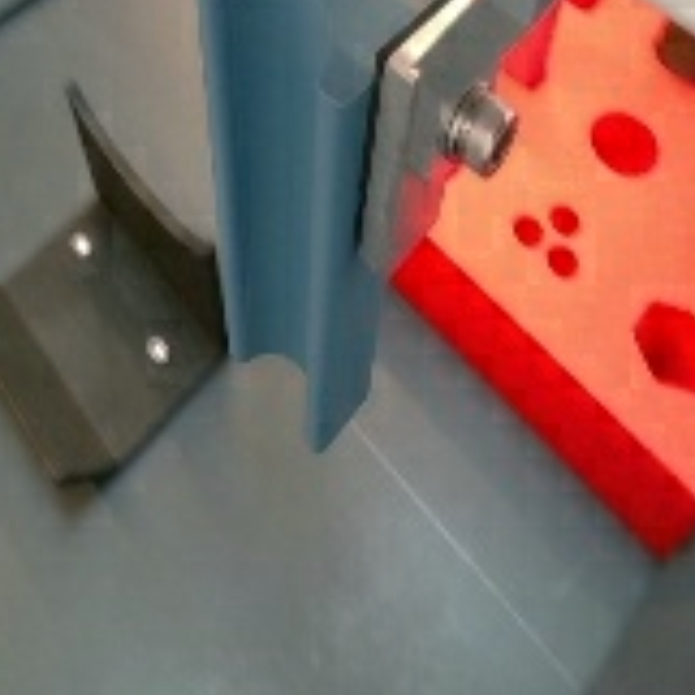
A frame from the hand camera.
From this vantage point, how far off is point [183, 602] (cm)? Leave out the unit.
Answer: 31.8
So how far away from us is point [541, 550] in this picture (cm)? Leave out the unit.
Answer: 33.9
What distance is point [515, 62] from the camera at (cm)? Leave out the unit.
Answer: 38.5
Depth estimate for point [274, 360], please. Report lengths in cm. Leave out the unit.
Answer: 37.0
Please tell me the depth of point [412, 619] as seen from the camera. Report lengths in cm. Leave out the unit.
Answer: 32.2
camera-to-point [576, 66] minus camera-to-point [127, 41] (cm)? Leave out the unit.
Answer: -6.7
